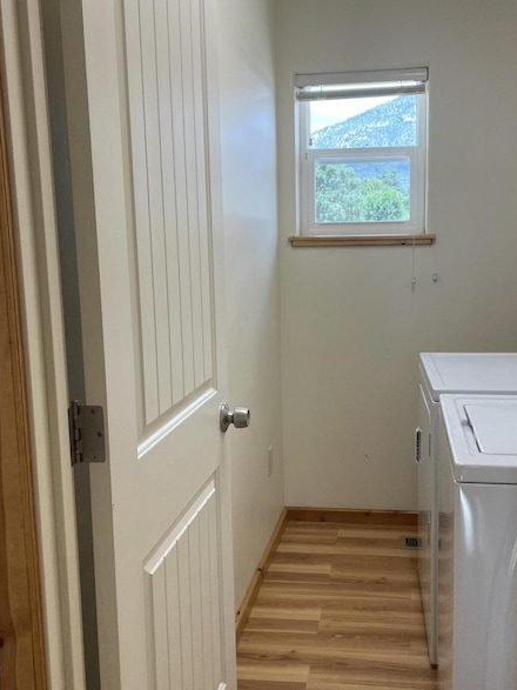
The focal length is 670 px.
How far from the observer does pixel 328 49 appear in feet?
9.78

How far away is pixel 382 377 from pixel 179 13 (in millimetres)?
2098

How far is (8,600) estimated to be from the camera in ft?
3.04

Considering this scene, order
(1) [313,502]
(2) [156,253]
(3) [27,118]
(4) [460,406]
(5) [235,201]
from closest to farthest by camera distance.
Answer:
(3) [27,118], (2) [156,253], (4) [460,406], (5) [235,201], (1) [313,502]

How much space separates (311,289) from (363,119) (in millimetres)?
807

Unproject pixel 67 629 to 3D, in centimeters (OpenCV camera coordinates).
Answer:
(-27, 41, 98)

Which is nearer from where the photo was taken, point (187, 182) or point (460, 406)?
point (187, 182)

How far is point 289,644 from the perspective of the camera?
2276mm

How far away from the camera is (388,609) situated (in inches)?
96.9

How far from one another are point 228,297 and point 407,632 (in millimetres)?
1319

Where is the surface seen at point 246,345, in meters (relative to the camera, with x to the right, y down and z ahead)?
(-0.04, 0.00, 2.51)

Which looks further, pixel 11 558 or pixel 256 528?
pixel 256 528

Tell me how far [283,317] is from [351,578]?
1.21 m

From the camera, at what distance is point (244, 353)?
2.50 metres

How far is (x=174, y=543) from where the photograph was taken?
1.31 m

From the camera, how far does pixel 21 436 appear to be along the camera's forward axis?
904mm

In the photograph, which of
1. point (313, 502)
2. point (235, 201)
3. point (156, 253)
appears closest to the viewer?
point (156, 253)

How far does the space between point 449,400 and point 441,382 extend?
22cm

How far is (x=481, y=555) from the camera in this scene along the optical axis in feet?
4.52

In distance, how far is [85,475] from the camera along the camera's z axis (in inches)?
41.3

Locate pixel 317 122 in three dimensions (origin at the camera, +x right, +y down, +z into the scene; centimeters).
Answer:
(28, -102, 309)

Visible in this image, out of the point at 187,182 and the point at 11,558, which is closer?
the point at 11,558

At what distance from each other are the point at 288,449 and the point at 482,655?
1.91 m
